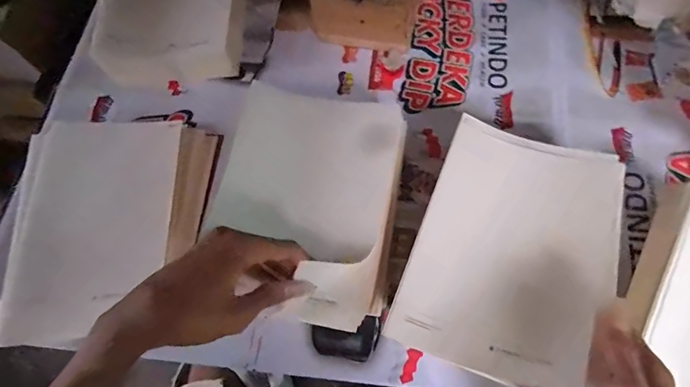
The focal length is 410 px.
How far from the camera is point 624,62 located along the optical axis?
49.5cm

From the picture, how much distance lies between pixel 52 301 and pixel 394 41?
1.670 feet

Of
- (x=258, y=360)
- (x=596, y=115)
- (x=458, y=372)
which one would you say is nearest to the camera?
(x=458, y=372)

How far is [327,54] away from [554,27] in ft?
0.992

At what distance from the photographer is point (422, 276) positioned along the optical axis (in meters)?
0.355

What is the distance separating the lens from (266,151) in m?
0.418

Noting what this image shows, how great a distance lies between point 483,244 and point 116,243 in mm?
443

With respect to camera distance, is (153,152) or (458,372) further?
(153,152)

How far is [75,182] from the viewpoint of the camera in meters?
0.518

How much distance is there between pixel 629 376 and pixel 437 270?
6.22 inches

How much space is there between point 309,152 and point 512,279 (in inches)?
9.08

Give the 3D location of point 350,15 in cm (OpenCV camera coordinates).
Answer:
(0.9, -21.7, 51.1)

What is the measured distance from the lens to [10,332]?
466mm

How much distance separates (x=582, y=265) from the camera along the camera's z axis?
336mm

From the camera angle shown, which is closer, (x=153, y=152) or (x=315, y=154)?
(x=315, y=154)

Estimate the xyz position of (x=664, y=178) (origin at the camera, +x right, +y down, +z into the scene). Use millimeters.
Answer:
(360, -17, 431)

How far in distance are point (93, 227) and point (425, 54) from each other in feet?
1.531

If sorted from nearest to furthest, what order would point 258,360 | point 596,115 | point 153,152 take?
point 258,360 → point 596,115 → point 153,152

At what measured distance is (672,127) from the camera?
17.94 inches

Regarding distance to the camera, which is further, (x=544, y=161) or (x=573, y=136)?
(x=573, y=136)

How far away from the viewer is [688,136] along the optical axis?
1.471 feet

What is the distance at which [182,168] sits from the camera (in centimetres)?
50.4

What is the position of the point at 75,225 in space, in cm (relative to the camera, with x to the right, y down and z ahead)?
(-31.5, 3.8, 52.0)
